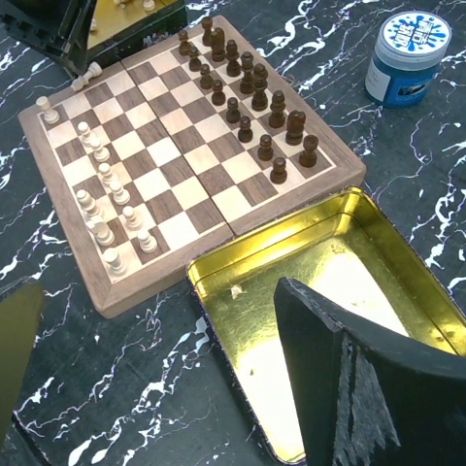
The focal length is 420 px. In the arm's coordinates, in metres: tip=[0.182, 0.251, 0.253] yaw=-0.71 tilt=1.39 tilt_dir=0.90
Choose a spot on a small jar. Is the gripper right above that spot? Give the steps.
Small jar: pixel (415, 33)
Where the gripper would land: (221, 394)
Offset right in the picture ≈ 0.215 m
Offset up in the picture ≈ 0.310 m
Picture right, in the arm's axes = (cos(yaw), sin(yaw)) = (cos(-0.71), sin(-0.71)) = (0.758, -0.652)
Picture up, in the arm's axes = (-sin(yaw), cos(yaw)) = (0.652, 0.758)
Move = offset right * picture right + offset up * picture up = 0.215 * (0.758, -0.652) + 0.310 * (0.652, 0.758) = (0.365, 0.095) m
New position = tip + move = (0.182, 0.251) + (0.365, 0.095) = (0.547, 0.346) m
Distance to move = sqrt(0.365^2 + 0.095^2) = 0.377 m
Lined up (within 0.02 m)? 0.377 >= 0.02, so no
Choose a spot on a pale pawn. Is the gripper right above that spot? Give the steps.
Pale pawn: pixel (120, 194)
Where the gripper would land: (221, 394)
Offset right in the picture ≈ -0.085 m
Offset up in the picture ≈ 0.187 m
Picture right, in the arm's axes = (cos(yaw), sin(yaw)) = (cos(-0.71), sin(-0.71)) = (0.758, -0.652)
Picture up, in the arm's axes = (-sin(yaw), cos(yaw)) = (0.652, 0.758)
Move = offset right * picture right + offset up * picture up = -0.085 * (0.758, -0.652) + 0.187 * (0.652, 0.758) = (0.057, 0.197) m
New position = tip + move = (0.182, 0.251) + (0.057, 0.197) = (0.239, 0.448) m
Distance to move = sqrt(0.057^2 + 0.197^2) = 0.205 m
Lined up (within 0.02 m)? 0.205 >= 0.02, so no
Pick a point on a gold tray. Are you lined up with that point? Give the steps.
Gold tray: pixel (335, 247)
Where the gripper would land: (221, 394)
Offset right in the picture ≈ 0.114 m
Offset up in the picture ≈ 0.123 m
Picture right, in the arm's axes = (cos(yaw), sin(yaw)) = (cos(-0.71), sin(-0.71)) = (0.758, -0.652)
Picture up, in the arm's axes = (-sin(yaw), cos(yaw)) = (0.652, 0.758)
Move = offset right * picture right + offset up * picture up = 0.114 * (0.758, -0.652) + 0.123 * (0.652, 0.758) = (0.167, 0.019) m
New position = tip + move = (0.182, 0.251) + (0.167, 0.019) = (0.349, 0.270) m
Distance to move = sqrt(0.167^2 + 0.019^2) = 0.168 m
Lined up (within 0.02 m)? 0.168 >= 0.02, so no
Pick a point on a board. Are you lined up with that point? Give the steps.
Board: pixel (192, 174)
Where the gripper would land: (221, 394)
Offset right in the picture ≈ -0.013 m
Offset up in the picture ≈ 0.207 m
Picture right, in the arm's axes = (cos(yaw), sin(yaw)) = (cos(-0.71), sin(-0.71)) = (0.758, -0.652)
Picture up, in the arm's axes = (-sin(yaw), cos(yaw)) = (0.652, 0.758)
Move = offset right * picture right + offset up * picture up = -0.013 * (0.758, -0.652) + 0.207 * (0.652, 0.758) = (0.125, 0.165) m
New position = tip + move = (0.182, 0.251) + (0.125, 0.165) = (0.307, 0.416) m
Distance to move = sqrt(0.125^2 + 0.165^2) = 0.207 m
Lined up (within 0.02 m)? 0.207 >= 0.02, so no
